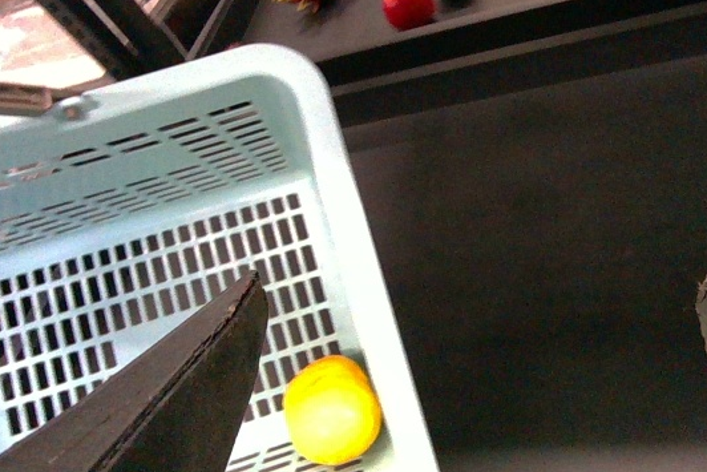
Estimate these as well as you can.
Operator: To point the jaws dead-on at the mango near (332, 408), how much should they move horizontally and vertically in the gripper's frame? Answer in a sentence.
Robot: Aligning the claw with the mango near (332, 408) in the tool frame takes 6.9 cm left and 24.8 cm down.
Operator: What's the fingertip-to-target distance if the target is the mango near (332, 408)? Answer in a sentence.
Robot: The distance from the fingertips to the mango near (332, 408) is 29.6 cm.
